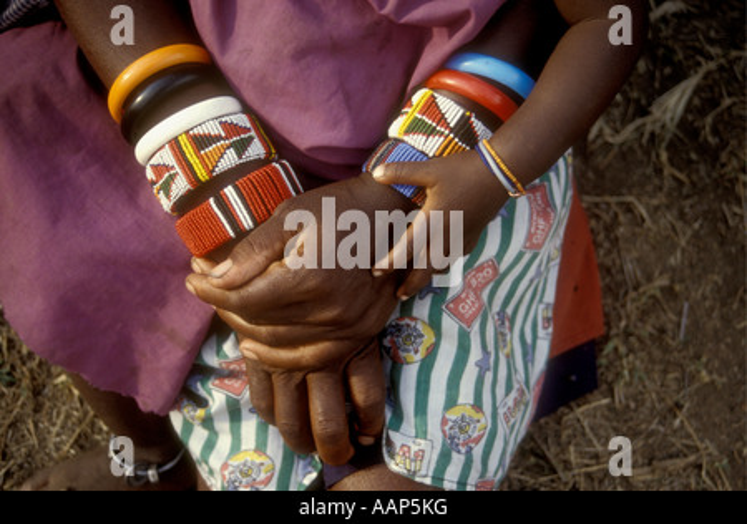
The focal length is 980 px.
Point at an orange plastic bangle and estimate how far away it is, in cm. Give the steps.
Position in the image: (150, 70)
Edge pixels: (108, 98), (198, 45)
Size in the image = sqrt((198 - 108)^2 + (98 - 45)^2) = 104 px
True size: about 6.5 cm
Depth = focal length * true size / size in the image = 980 * 6.5 / 104 = 61.2 cm
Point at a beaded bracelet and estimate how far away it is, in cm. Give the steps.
Position in the image: (206, 155)
Edge pixels: (151, 183), (261, 128)
Size in the image = sqrt((261 - 151)^2 + (183 - 128)^2) = 123 px
True size: about 7.6 cm
Depth = focal length * true size / size in the image = 980 * 7.6 / 123 = 60.6 cm
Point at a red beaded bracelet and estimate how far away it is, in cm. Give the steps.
Position in the image: (238, 208)
Edge pixels: (183, 241), (294, 173)
Size in the image = sqrt((294 - 183)^2 + (241 - 173)^2) = 130 px
True size: about 8.1 cm
Depth = focal length * true size / size in the image = 980 * 8.1 / 130 = 61.1 cm
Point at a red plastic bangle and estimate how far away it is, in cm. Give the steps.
Position in the image: (473, 92)
Edge pixels: (434, 75), (515, 110)
Size in the image = sqrt((515 - 434)^2 + (110 - 75)^2) = 88 px
True size: about 5.6 cm
Depth = focal length * true size / size in the image = 980 * 5.6 / 88 = 62.4 cm
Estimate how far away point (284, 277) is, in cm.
60.0
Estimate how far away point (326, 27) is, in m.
0.61
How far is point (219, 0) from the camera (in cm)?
62.1
